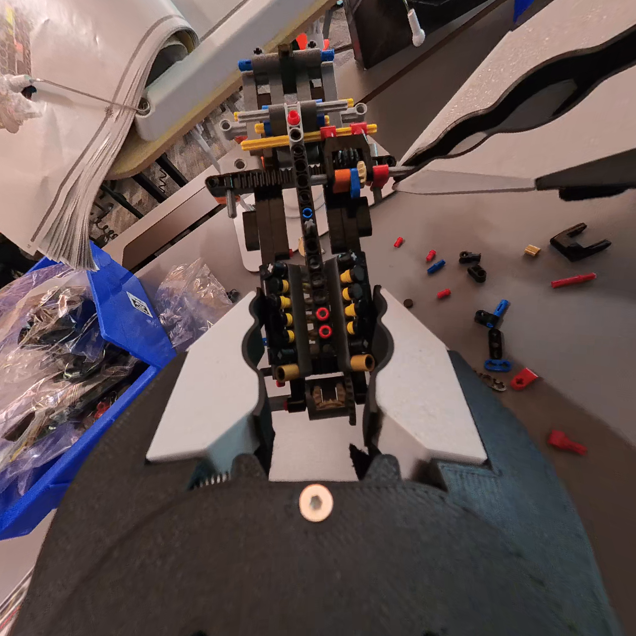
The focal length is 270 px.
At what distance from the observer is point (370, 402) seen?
0.073 metres

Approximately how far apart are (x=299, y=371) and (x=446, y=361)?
0.196 feet

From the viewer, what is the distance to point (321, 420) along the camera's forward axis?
219 mm

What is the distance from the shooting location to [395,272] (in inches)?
10.03

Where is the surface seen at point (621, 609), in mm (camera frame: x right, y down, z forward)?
(139, 134, 122)

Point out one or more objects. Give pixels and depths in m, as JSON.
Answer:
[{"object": "desk", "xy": [516, 344], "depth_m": 0.187}]

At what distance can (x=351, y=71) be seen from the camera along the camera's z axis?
1.595 ft

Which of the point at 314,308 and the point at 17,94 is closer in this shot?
the point at 314,308

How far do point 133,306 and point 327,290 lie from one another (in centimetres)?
30.8

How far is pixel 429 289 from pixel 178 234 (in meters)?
0.434

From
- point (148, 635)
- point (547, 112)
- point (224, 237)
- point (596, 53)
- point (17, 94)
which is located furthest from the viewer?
point (224, 237)

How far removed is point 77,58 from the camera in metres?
0.181

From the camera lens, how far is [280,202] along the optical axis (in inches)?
5.77

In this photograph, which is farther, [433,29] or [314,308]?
[433,29]

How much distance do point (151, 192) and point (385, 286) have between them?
207.0cm

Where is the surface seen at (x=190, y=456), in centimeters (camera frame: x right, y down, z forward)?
(-2.9, 3.2, 6.1)

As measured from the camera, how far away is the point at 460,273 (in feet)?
0.748

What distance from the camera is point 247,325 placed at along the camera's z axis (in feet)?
0.339
